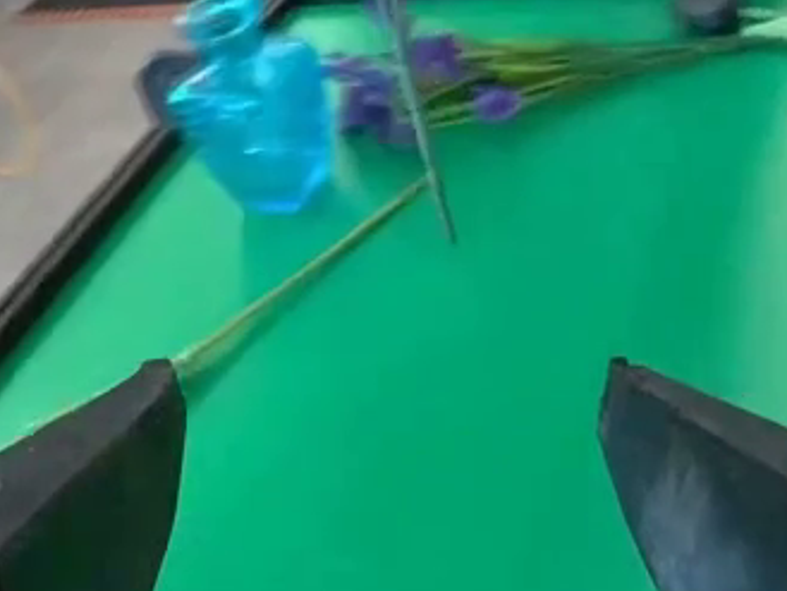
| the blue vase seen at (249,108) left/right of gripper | Left |
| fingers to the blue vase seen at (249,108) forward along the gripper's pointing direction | 0.33 metres |
